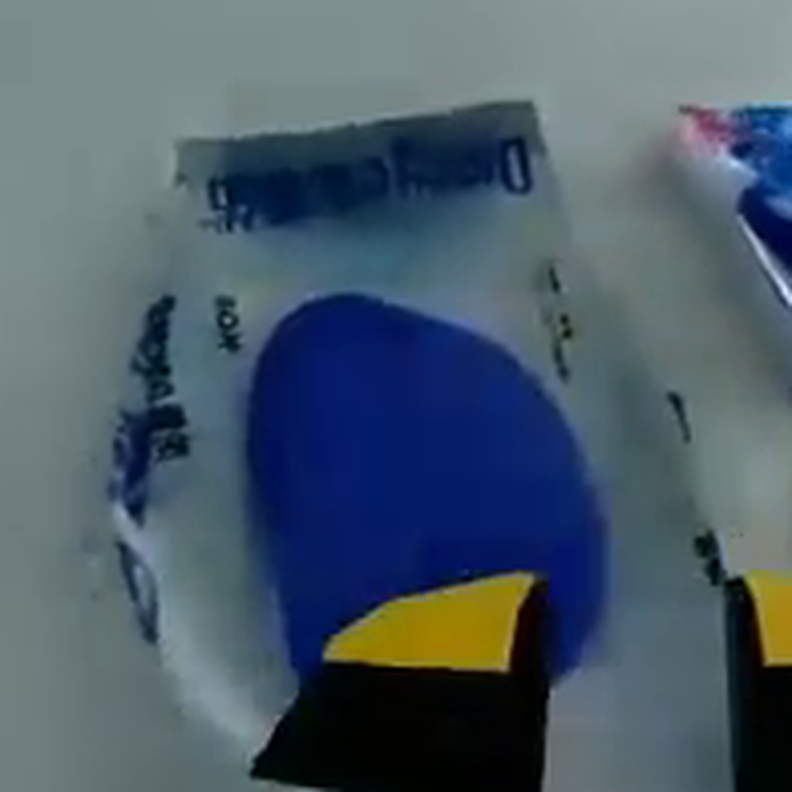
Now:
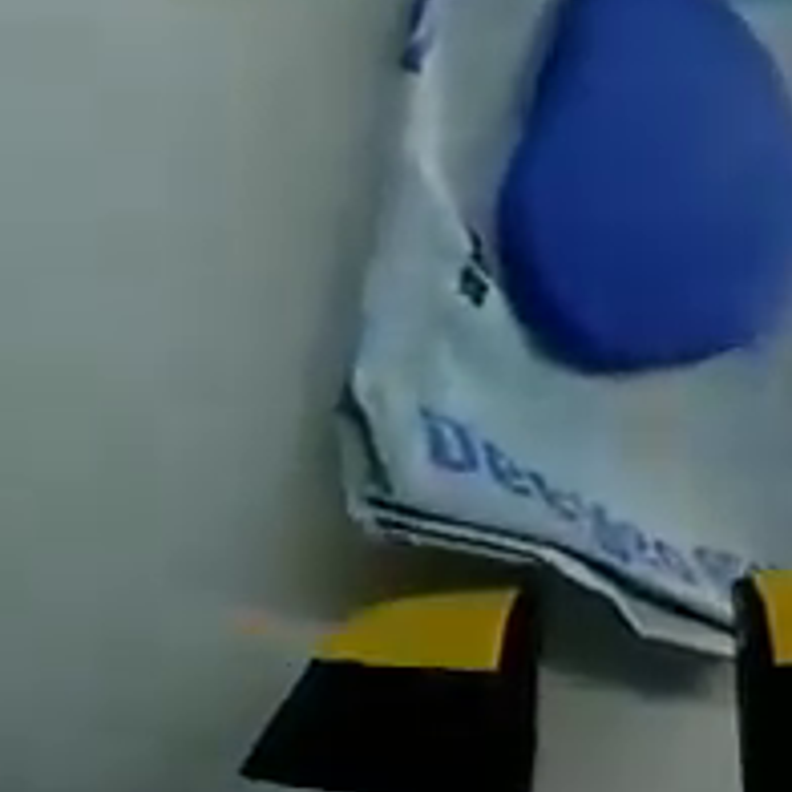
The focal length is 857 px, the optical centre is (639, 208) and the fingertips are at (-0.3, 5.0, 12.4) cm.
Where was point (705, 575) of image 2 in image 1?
out of view
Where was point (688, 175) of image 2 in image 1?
[448, 513]
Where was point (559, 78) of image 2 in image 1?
[282, 513]
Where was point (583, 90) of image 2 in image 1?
[307, 508]
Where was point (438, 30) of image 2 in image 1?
[157, 577]
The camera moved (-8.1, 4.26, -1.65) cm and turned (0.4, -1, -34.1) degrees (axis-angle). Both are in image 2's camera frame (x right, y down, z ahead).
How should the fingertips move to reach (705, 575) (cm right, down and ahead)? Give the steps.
Same point in image 1: out of view, so can't triangulate
Estimated depth ≈ 14.1 cm
Right of the camera ≈ 1.2 cm
Down from the camera ≈ 6.5 cm
Offset = (right, down, depth) - fingertips = (1.2, 6.5, 14.1) - (-0.3, 5.0, 12.4) = (1.5, 1.5, 1.7) cm
Would closing now pinch that exact spot? no
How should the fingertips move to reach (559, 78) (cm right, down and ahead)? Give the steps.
Same point in image 1: (282, 513)
Lens distortion: too large to triangulate
Estimated depth ≈ 17.3 cm
Right of the camera = (x - centre x) * depth / focal length = (559 - 639) * 17.3 / 857 = -1.6 cm
Down from the camera = (y - centre y) * depth / focal length = (78 - 208) * 17.3 / 857 = -2.6 cm
Offset = (right, down, depth) - fingertips = (-1.6, -2.6, 17.3) - (-0.3, 5.0, 12.4) = (-1.3, -7.6, 4.9) cm
Would closing now pinch that exact spot? no
